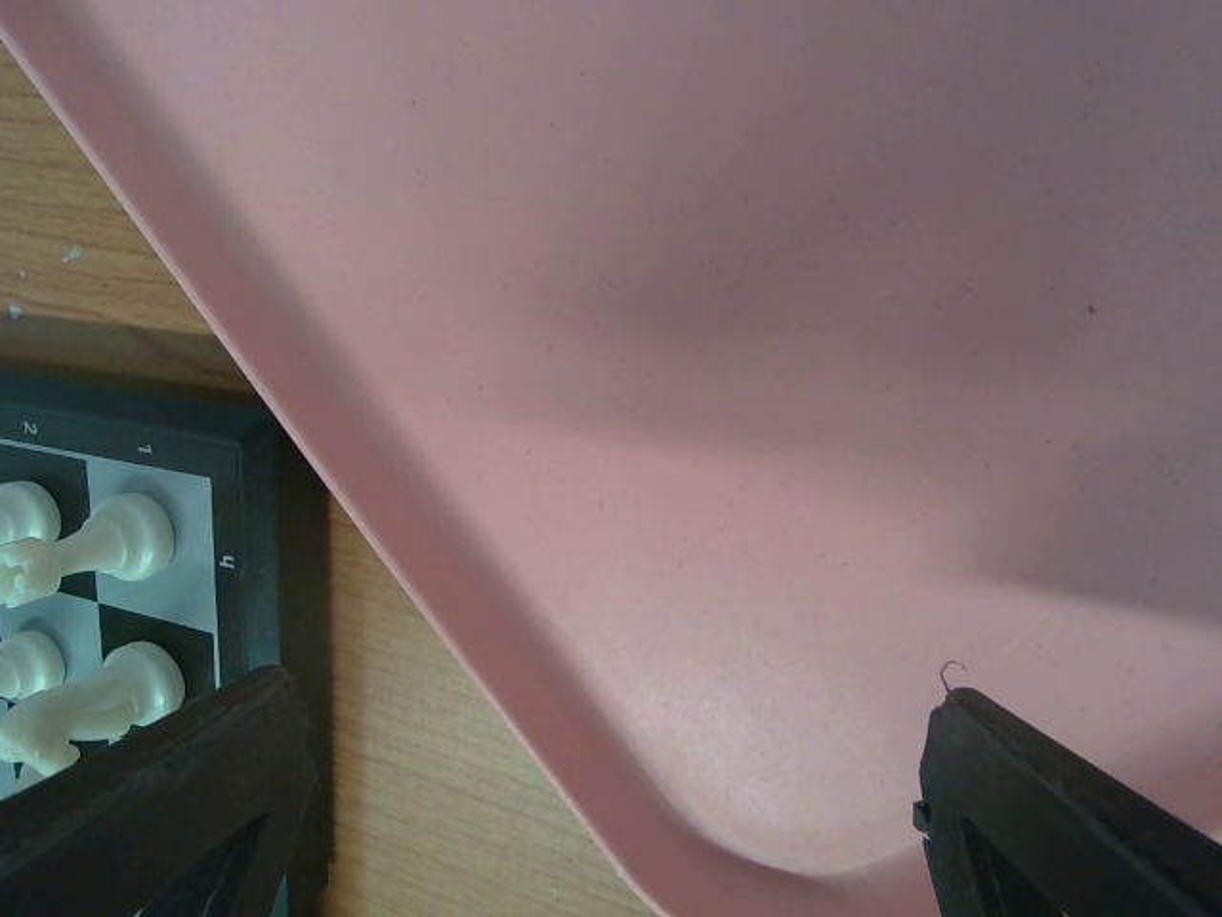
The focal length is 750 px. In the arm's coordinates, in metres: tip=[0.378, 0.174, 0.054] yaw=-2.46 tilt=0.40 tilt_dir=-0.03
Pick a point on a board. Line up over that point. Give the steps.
Board: at (226, 610)
Where the gripper would land: (690, 609)
Error right in the picture: about -0.090 m
Error up in the picture: about -0.007 m
Picture right, in the arm's axes = (cos(yaw), sin(yaw)) = (cos(-2.46), sin(-2.46)) = (-0.777, -0.630)
Picture up, in the arm's axes = (-sin(yaw), cos(yaw)) = (0.630, -0.777)
Move = error right * picture right + error up * picture up = -0.090 * (-0.777, -0.630) + (-0.007) * (0.630, -0.777) = (0.066, 0.062) m
Target = tip + move = (0.378, 0.174) + (0.066, 0.062) = (0.444, 0.236) m
Distance to move = sqrt(0.066^2 + 0.062^2) = 0.091 m
Already lined up (within 0.02 m)? 0.091 >= 0.02, so no
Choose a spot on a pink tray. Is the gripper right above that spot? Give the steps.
Pink tray: at (749, 358)
Where the gripper would land: (690, 609)
Error right in the picture: about 0.009 m
Error up in the picture: about 0.044 m
Picture right, in the arm's axes = (cos(yaw), sin(yaw)) = (cos(-2.46), sin(-2.46)) = (-0.777, -0.630)
Picture up, in the arm's axes = (-sin(yaw), cos(yaw)) = (0.630, -0.777)
Move = error right * picture right + error up * picture up = 0.009 * (-0.777, -0.630) + 0.044 * (0.630, -0.777) = (0.021, -0.040) m
Target = tip + move = (0.378, 0.174) + (0.021, -0.040) = (0.399, 0.134) m
Distance to move = sqrt(0.021^2 + (-0.040)^2) = 0.045 m
Lined up (within 0.02 m)? 0.045 >= 0.02, so no
